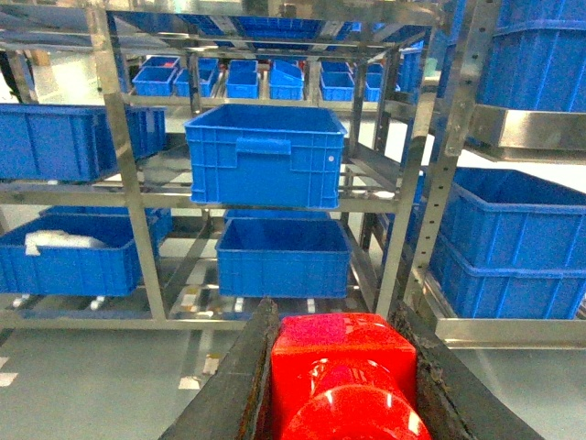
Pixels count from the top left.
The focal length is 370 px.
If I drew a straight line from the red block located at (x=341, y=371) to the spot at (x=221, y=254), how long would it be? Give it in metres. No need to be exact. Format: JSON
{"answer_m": 1.08}
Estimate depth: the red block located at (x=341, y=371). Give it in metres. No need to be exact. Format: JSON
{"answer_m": 0.07}
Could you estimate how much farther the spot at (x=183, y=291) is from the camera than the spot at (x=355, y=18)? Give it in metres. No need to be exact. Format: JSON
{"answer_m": 0.62}
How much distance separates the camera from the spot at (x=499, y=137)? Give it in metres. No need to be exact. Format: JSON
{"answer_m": 0.72}
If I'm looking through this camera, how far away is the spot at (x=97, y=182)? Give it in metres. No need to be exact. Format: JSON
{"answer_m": 0.91}
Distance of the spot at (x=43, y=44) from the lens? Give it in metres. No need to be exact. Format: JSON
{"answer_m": 1.14}
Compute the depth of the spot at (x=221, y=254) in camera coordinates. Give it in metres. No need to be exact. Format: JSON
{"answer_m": 1.12}
